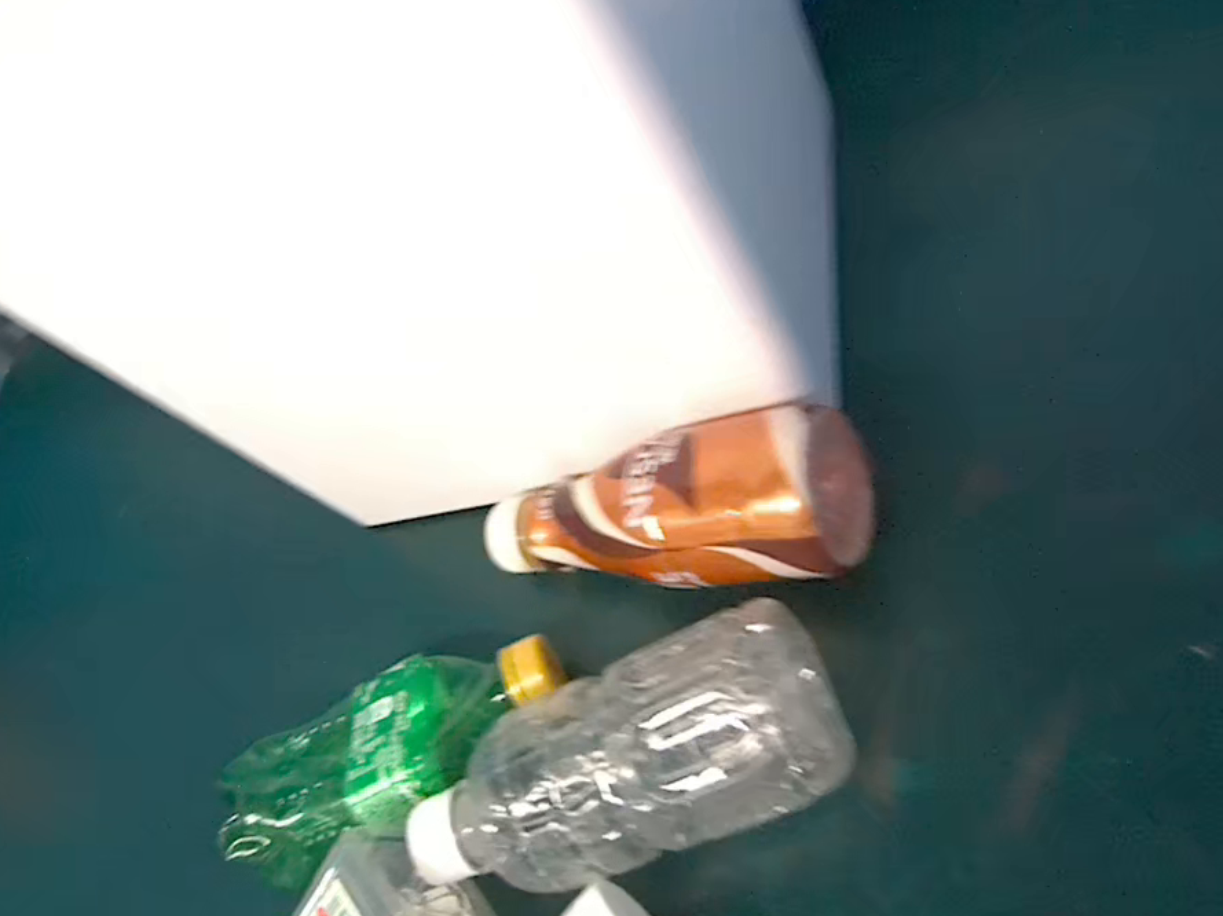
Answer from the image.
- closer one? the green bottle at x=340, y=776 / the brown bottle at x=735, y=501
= brown bottle
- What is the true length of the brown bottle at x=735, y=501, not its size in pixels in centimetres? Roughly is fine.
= 16
